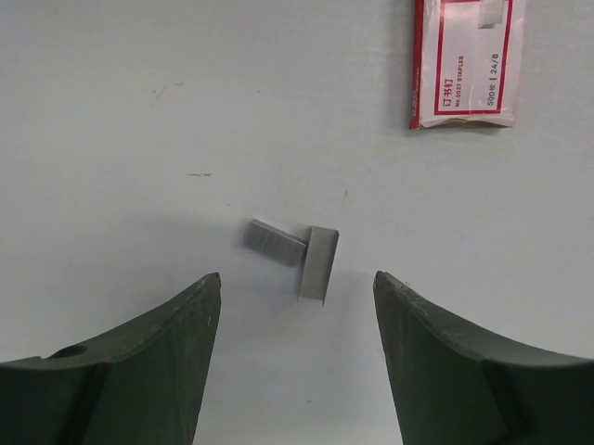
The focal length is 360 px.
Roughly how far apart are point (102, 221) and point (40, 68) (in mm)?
71

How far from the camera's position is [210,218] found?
16.9 cm

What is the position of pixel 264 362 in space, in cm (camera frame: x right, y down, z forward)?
(-1.8, 7.0, 18.4)

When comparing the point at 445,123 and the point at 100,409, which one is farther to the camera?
the point at 445,123

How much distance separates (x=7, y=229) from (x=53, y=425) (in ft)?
0.542

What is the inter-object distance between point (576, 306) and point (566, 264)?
22mm

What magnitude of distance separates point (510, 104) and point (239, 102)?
0.111 m

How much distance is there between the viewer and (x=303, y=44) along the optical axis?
0.151 metres

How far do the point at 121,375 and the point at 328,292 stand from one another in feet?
0.386

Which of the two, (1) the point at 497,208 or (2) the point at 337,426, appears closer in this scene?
(1) the point at 497,208

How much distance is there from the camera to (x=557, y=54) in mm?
148

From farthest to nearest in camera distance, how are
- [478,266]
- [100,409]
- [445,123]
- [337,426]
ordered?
[337,426]
[478,266]
[445,123]
[100,409]

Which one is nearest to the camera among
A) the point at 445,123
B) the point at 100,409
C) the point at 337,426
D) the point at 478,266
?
the point at 100,409

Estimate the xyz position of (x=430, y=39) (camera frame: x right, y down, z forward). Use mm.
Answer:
(51, -73, 140)

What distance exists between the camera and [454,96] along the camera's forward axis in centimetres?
14.5

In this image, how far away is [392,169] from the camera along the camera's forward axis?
0.161m

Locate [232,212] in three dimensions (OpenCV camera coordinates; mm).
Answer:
(-31, -6, 168)

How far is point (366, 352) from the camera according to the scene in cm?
18.1

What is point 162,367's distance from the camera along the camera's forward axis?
8.7 cm

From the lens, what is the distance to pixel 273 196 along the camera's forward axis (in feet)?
0.544

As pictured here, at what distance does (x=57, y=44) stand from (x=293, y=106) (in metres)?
0.105

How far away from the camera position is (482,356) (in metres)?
0.068

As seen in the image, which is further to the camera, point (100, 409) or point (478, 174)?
point (478, 174)
